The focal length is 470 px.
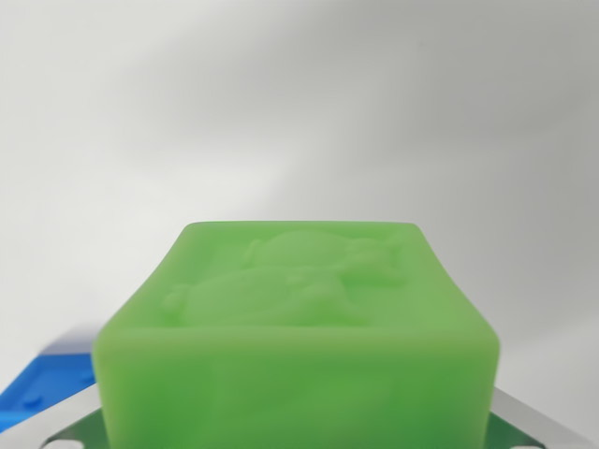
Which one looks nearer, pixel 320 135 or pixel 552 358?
pixel 320 135

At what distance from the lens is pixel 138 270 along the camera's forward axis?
244mm

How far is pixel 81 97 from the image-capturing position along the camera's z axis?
0.716 ft

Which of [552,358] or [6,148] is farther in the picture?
[552,358]

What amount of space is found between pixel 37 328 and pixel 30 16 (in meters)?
0.156

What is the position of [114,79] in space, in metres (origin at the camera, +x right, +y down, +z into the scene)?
(-0.087, -0.067, 0.216)

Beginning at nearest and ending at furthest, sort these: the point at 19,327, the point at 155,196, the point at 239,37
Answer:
the point at 239,37
the point at 155,196
the point at 19,327

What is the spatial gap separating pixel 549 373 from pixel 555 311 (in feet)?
0.127

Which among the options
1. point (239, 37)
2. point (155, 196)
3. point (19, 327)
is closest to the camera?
point (239, 37)

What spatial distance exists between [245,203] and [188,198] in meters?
0.028

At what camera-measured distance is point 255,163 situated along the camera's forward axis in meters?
0.228

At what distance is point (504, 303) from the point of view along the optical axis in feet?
0.824

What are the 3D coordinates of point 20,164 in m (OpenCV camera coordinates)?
(-0.136, -0.029, 0.227)

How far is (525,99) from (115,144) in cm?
19.2

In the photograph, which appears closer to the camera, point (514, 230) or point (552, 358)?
point (514, 230)

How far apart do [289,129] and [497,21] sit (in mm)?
103

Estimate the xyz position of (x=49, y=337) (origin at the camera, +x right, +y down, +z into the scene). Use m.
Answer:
(-0.138, 0.060, 0.256)

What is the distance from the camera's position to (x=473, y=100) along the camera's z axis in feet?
0.722

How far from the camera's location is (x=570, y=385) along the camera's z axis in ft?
0.876

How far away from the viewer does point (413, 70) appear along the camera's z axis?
8.51 inches

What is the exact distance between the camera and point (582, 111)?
222mm

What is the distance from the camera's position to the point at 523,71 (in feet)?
0.710

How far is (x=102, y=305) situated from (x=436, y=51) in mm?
208
